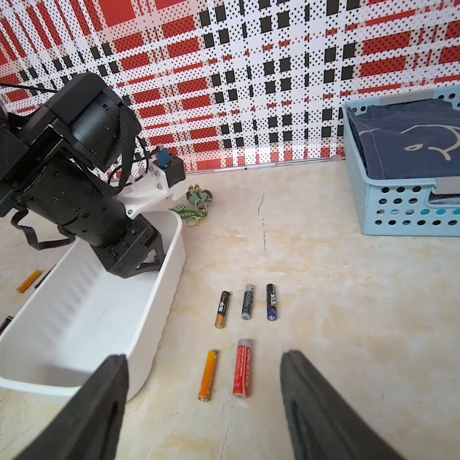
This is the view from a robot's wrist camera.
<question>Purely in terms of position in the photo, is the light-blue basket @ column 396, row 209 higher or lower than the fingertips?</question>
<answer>higher</answer>
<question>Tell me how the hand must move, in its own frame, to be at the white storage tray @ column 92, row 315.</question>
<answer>5.9 in to the left, 6.7 in down, 7.9 in forward</answer>
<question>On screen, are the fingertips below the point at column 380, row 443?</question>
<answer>no</answer>
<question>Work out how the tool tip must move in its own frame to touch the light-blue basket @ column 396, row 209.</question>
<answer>9.2 in to the right, 1.3 in down, 8.9 in forward</answer>
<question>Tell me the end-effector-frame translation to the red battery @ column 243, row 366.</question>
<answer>1.5 in to the right, 5.3 in down, 4.0 in forward</answer>
